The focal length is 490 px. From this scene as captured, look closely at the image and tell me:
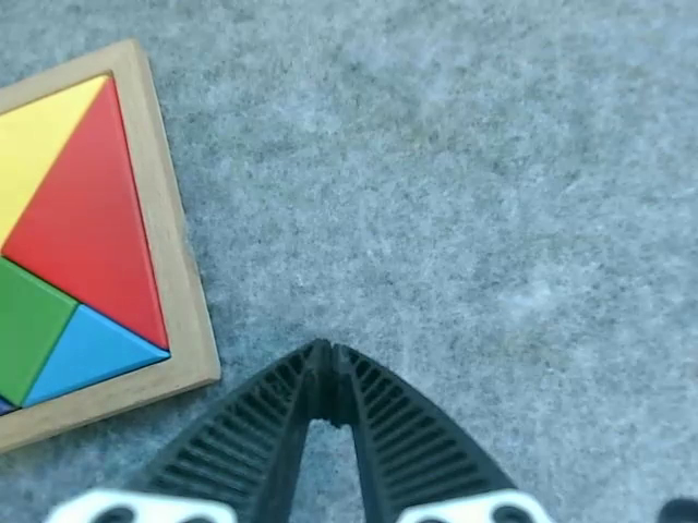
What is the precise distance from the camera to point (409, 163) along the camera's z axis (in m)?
0.154

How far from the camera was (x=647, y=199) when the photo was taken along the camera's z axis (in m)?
0.141

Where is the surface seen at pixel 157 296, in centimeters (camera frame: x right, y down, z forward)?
(-6.1, 1.0, 14.8)

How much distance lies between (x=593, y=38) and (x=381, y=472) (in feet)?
0.473

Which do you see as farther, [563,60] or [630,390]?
[563,60]

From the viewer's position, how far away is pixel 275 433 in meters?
0.096

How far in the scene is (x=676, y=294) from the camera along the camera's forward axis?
0.442 feet

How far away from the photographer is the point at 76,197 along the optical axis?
15.9 centimetres

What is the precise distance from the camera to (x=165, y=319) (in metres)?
0.146

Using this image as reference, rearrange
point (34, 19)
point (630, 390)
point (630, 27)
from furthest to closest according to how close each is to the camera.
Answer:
point (34, 19) > point (630, 27) > point (630, 390)

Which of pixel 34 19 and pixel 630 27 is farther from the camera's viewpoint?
pixel 34 19

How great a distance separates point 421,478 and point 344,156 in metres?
0.103

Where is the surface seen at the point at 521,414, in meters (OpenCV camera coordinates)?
(0.043, 0.042, 0.134)

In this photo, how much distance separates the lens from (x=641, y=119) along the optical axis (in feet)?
0.480

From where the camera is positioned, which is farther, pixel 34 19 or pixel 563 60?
pixel 34 19

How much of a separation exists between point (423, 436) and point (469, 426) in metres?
0.047

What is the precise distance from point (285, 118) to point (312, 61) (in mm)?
22

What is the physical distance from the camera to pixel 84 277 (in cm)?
15.2

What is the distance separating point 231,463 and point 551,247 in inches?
4.06

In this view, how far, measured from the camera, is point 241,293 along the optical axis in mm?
153

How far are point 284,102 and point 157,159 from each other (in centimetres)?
4.5

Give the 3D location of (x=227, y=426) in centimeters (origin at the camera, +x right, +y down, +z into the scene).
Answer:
(-2.7, 3.3, 9.8)

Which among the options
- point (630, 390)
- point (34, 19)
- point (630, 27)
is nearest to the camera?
point (630, 390)
